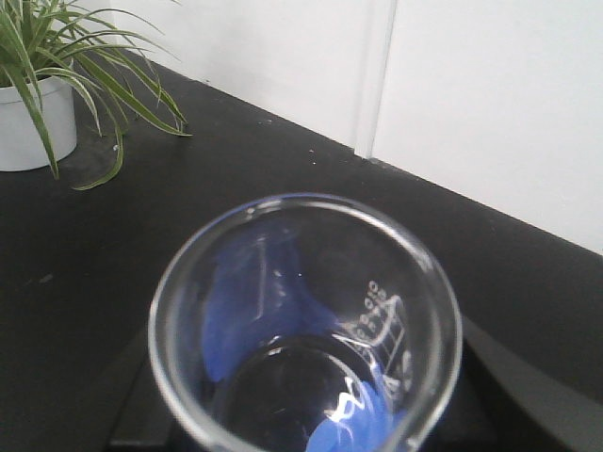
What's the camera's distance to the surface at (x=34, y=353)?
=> Approximately 43.7 centimeters
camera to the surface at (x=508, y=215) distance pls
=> Approximately 65.4 centimeters
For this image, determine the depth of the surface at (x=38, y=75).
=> Approximately 62.2 centimeters
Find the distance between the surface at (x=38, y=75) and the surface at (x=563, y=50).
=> Approximately 65.5 centimeters
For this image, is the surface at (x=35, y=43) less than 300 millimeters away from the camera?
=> No
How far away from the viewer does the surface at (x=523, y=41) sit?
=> Approximately 55.9 centimeters
